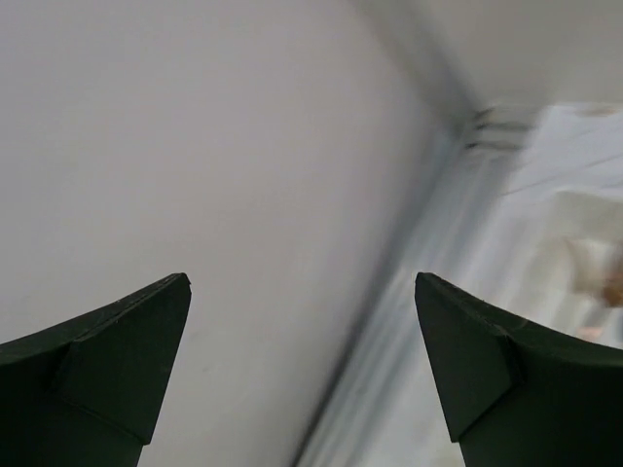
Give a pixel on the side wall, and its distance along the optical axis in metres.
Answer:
(195,146), 0.345 metres

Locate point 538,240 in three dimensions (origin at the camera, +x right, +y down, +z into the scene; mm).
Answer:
(199, 2, 335)

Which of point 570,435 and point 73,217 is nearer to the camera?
point 570,435

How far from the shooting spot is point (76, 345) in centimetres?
8.0

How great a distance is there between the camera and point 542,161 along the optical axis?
438 mm

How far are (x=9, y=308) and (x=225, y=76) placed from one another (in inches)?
10.13

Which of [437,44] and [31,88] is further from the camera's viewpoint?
[437,44]

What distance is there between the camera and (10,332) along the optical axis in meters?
0.29

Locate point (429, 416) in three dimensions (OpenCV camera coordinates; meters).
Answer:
(0.126, 0.194, 0.413)

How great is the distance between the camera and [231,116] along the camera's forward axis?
360mm

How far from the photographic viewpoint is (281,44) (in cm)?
37.5

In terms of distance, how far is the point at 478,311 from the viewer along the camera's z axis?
0.10 meters

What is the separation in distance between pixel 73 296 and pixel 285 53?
11.65 inches

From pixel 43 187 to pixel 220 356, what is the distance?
0.805 ft

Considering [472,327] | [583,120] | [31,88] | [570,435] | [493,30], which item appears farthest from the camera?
[583,120]

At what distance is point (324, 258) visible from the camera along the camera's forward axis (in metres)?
0.50

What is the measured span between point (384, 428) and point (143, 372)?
1.324 ft

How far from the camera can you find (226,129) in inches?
14.19
